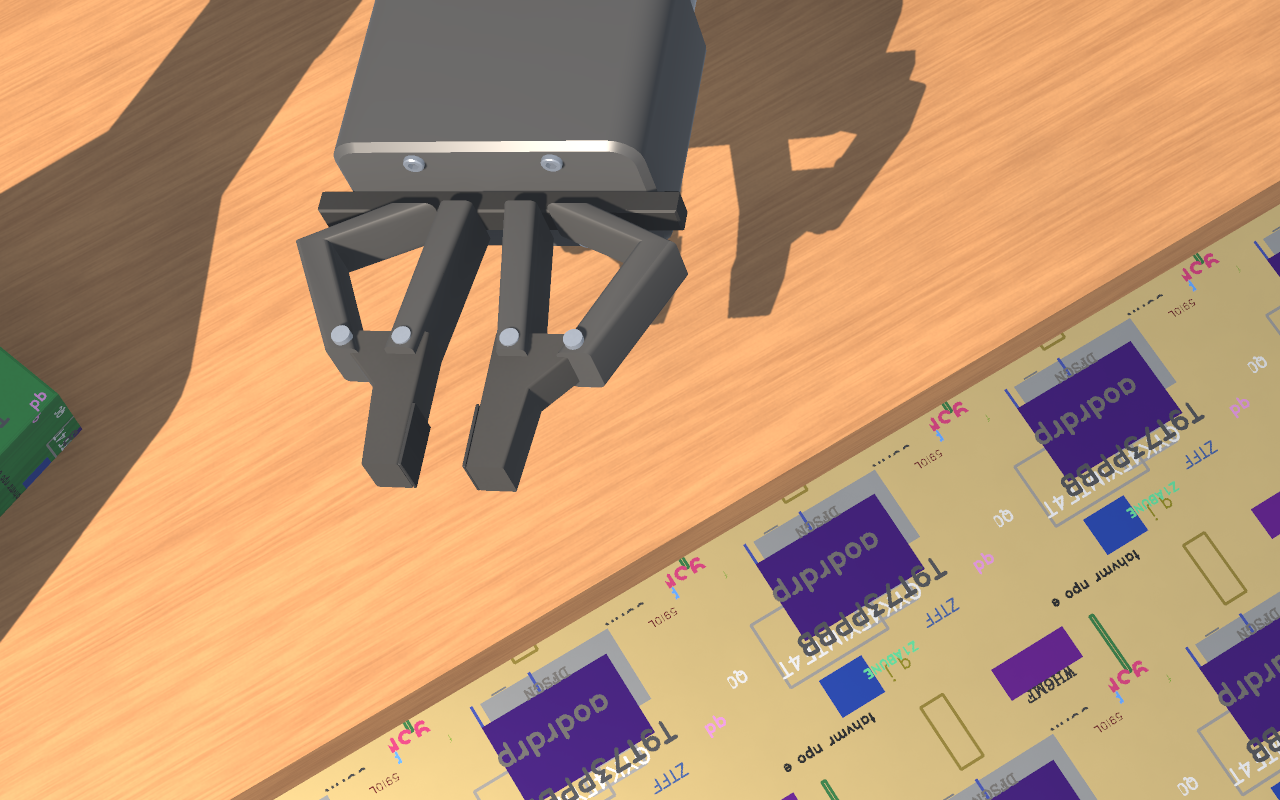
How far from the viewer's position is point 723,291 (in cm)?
65.1

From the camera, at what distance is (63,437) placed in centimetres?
62.9

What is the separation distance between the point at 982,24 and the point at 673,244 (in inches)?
7.24

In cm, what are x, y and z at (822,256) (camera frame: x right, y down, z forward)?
(5.0, -4.0, 65.4)

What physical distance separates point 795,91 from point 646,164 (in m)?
0.140

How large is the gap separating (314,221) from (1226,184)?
0.255 m

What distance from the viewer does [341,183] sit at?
66.1cm

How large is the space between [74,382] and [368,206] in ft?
0.405

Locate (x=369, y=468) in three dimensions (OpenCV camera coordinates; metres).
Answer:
(-0.060, 0.015, 0.529)

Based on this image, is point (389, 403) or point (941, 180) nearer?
point (389, 403)

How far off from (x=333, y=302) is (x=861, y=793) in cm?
106.6

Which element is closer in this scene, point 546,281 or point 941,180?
point 546,281

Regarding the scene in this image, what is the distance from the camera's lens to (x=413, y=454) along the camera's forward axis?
53.2 centimetres

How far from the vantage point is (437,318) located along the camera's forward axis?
0.546 m

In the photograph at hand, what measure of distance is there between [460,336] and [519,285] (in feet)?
0.364

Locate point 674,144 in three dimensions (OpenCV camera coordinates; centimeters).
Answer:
(0.8, -6.1, 56.4)

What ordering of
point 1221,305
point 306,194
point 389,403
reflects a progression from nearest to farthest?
point 389,403 < point 306,194 < point 1221,305

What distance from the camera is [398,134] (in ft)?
1.811

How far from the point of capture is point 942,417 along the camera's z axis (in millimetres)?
1641

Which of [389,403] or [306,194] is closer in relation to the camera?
[389,403]

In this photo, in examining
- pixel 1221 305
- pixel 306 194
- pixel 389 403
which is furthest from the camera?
pixel 1221 305

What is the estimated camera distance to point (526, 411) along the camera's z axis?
0.527 metres

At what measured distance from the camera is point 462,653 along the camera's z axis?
0.617m
